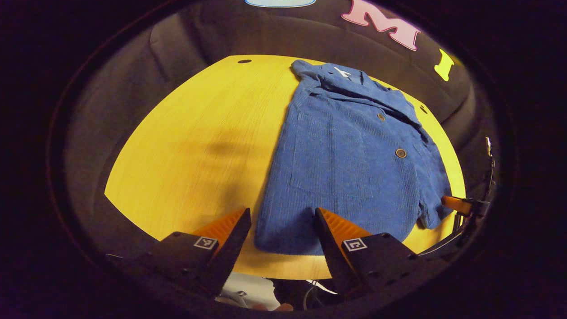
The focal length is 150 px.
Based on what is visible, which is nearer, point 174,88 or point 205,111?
point 205,111

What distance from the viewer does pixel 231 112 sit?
0.787 feet

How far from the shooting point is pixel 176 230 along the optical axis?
126mm

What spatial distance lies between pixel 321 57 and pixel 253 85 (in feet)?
1.26

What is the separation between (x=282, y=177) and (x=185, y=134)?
195mm

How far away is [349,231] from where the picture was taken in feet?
0.29

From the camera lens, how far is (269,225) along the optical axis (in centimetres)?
13.4

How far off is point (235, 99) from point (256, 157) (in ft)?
0.56

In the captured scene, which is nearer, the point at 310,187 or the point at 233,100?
the point at 310,187

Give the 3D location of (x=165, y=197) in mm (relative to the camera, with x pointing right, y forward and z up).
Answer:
(-171, 149, -60)

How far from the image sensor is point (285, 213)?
0.468 feet

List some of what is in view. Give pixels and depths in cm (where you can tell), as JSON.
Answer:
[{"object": "blue corduroy jacket", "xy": [350, 159]}, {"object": "round wooden table", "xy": [197, 146], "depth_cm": 19.7}]

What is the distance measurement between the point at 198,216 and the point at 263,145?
0.14 metres

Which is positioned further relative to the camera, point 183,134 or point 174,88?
point 174,88

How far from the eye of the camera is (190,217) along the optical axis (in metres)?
0.14

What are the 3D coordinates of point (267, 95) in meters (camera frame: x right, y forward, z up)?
(-0.033, 0.273, 0.153)

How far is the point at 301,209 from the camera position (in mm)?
147

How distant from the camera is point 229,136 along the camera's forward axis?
0.685 ft
